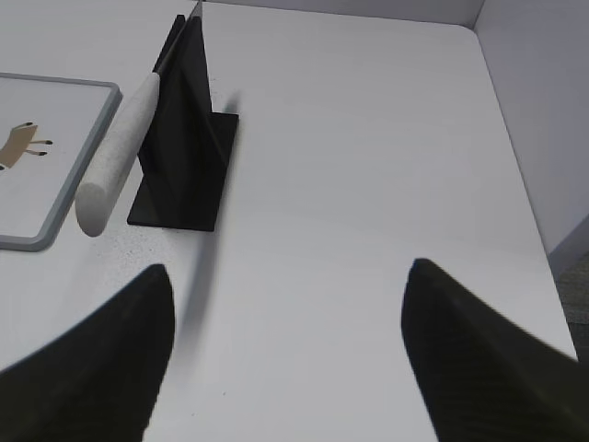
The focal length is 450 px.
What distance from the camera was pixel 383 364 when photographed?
349mm

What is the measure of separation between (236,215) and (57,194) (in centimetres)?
16.5

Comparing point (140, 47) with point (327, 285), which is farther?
point (140, 47)

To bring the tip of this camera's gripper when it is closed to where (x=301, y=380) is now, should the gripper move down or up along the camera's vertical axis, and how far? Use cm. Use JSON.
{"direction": "down", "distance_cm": 10.6}

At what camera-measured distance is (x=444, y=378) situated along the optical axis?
9.5 cm

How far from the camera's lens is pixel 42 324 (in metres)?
0.352

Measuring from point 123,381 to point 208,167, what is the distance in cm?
37.6

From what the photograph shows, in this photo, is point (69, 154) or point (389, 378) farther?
point (69, 154)

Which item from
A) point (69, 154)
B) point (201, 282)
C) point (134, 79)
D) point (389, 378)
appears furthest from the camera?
point (134, 79)

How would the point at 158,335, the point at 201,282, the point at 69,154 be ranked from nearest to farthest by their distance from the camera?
the point at 158,335 → the point at 201,282 → the point at 69,154

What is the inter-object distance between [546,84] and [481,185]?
11.6 cm

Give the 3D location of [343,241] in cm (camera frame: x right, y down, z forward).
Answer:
(4.3, 3.5, 41.5)

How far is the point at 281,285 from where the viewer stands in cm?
38.4

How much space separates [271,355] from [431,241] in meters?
0.181

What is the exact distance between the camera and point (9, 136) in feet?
1.512

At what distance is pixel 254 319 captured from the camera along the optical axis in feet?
1.198

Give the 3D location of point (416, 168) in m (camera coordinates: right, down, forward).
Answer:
(0.126, -0.037, 0.475)

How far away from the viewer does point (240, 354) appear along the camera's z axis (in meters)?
0.347

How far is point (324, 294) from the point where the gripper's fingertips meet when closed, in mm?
267

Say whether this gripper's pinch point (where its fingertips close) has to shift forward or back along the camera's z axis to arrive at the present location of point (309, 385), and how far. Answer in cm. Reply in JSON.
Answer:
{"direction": "forward", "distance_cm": 21.5}

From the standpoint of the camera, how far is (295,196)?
443 mm

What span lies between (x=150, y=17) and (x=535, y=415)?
651mm

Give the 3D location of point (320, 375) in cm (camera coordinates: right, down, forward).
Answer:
(1.8, 12.9, 34.2)

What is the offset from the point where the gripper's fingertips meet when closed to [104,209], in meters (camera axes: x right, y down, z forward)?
(-0.107, -0.022, 0.133)

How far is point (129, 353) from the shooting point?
0.089 m
